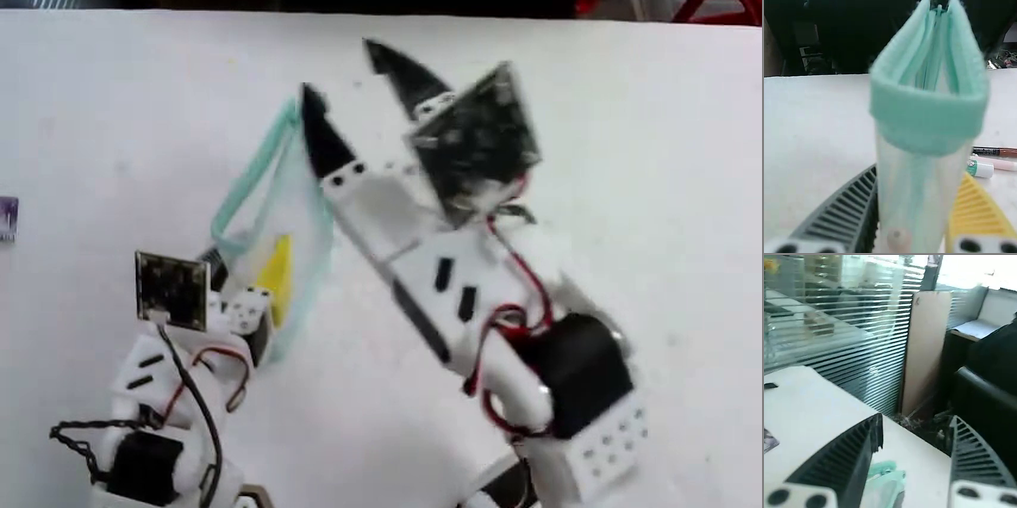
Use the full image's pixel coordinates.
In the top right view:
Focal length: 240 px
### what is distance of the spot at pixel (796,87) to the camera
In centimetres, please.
Maybe 45.8cm.

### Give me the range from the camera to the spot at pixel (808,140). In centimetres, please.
It's about 35.0cm away.

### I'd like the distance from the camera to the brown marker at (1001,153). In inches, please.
Around 12.2in.

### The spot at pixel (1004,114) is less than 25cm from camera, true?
no

